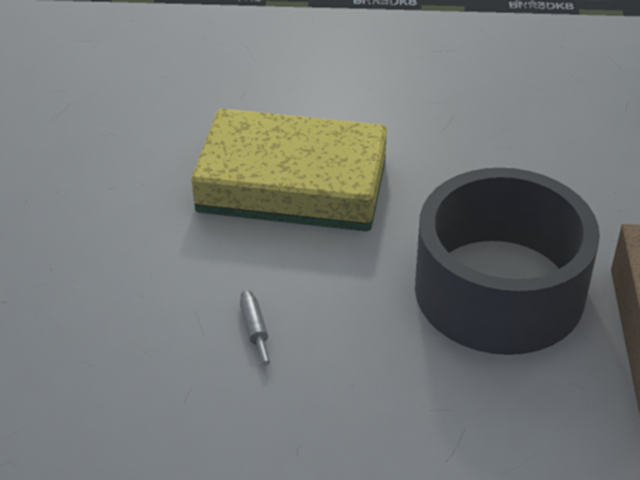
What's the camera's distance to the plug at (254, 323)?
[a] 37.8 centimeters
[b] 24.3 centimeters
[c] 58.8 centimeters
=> c
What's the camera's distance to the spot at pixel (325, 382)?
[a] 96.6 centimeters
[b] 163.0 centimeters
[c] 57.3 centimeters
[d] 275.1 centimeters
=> c
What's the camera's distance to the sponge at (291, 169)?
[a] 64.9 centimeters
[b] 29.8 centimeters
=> a
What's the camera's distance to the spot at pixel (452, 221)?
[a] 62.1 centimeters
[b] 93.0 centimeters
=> a
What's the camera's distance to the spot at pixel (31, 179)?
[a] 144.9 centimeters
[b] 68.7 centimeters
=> b
